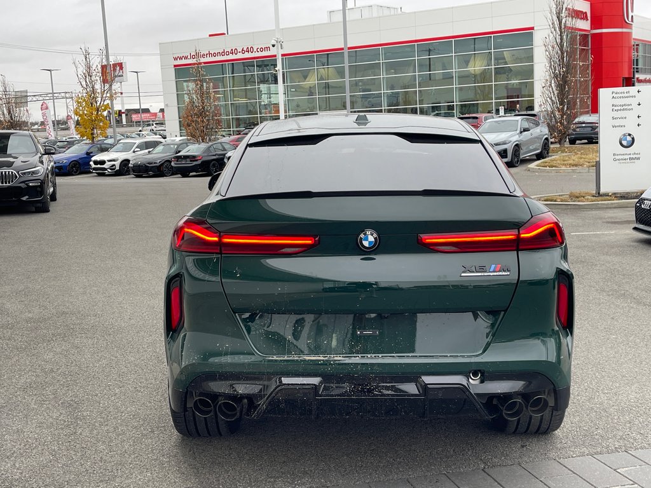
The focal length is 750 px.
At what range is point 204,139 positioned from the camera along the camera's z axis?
151 feet

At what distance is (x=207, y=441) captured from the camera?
4020 mm

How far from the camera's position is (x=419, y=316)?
3211 millimetres

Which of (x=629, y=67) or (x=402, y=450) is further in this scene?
(x=629, y=67)

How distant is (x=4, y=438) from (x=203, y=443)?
3.68ft

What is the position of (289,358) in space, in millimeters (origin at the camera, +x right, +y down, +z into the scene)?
(-153, 488, 3199)

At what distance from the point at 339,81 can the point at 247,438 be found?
5145 cm

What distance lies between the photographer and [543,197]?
1555 cm

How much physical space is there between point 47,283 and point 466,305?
21.8 ft

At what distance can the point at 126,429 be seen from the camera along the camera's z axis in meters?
4.23

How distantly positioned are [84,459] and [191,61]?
59156 mm

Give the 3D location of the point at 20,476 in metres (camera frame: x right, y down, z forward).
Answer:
(-1.48, 1.13, 3.65)

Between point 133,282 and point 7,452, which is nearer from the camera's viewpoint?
point 7,452

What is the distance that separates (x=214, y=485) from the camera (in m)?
3.51

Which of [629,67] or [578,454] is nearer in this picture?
[578,454]

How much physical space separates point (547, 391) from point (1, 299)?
6287 millimetres

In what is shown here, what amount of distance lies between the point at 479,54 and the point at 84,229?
137 feet

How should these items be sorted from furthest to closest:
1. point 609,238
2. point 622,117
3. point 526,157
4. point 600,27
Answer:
point 600,27 → point 526,157 → point 622,117 → point 609,238

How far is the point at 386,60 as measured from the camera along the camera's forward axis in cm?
5325

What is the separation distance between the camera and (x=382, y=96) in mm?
53188

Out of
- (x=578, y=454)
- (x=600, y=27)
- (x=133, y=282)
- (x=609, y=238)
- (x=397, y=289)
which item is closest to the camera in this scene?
(x=397, y=289)

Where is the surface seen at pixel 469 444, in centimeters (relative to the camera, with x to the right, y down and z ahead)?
(75, 105, 392)

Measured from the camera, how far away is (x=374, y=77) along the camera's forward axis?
53406 mm
